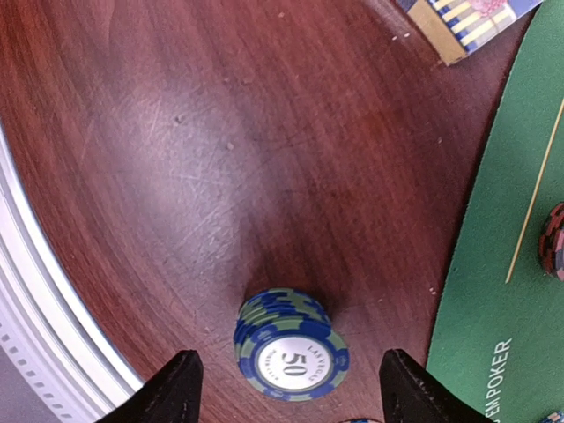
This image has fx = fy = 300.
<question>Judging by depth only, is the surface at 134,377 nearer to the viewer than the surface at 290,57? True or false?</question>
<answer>False</answer>
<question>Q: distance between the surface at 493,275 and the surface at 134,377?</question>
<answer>Approximately 19.6 centimetres</answer>
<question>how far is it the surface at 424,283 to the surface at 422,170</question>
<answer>Approximately 4.8 centimetres</answer>
